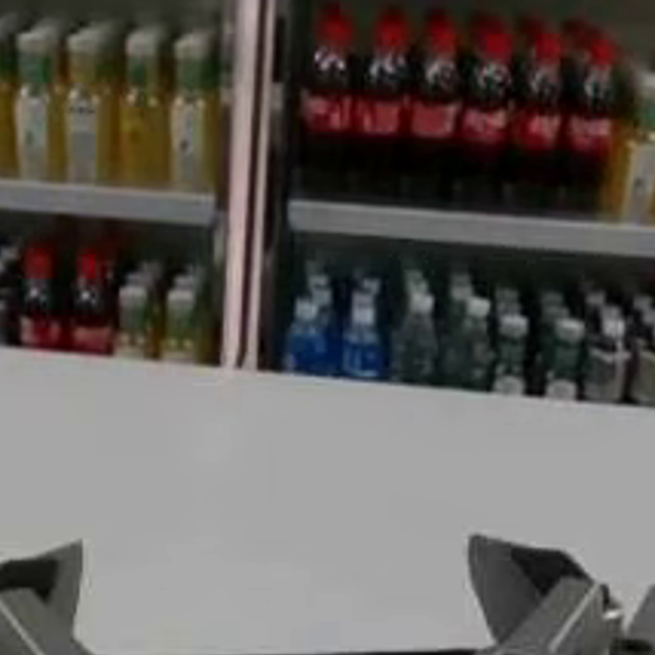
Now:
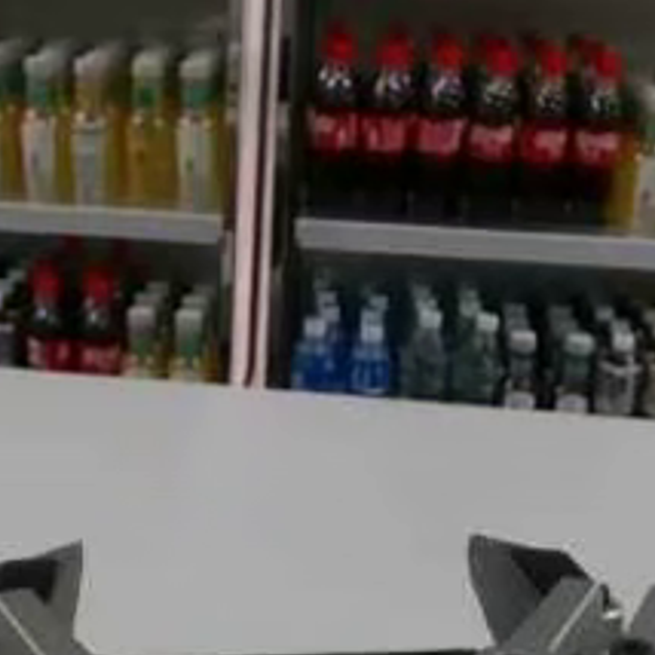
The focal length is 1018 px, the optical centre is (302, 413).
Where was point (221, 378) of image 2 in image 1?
[213, 359]
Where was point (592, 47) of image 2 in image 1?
[587, 32]
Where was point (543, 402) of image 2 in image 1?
[533, 388]
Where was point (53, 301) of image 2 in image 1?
[45, 280]
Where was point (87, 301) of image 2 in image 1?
[79, 280]
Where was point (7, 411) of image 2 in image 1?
out of view
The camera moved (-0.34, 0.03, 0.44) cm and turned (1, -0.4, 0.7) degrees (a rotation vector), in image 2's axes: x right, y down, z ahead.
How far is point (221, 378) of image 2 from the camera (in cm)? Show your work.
Match in image 1: (213, 359)
Lens distortion: small
Without the rotation = (213, 359) rotated by (-1, 0.4, -0.7) degrees = (220, 378)
Disparity in x = 220 − 221 = -1 px, too small to triangulate
Estimated depth ≈ 148.2 cm
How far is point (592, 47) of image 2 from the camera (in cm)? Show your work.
Match in image 1: (587, 32)
Lens distortion: small
Without the rotation = (587, 32) rotated by (-1, 0.4, -0.7) degrees = (588, 48)
Disparity in x = 588 − 592 = -4 px, too small to triangulate
Estimated depth ≈ 146.9 cm
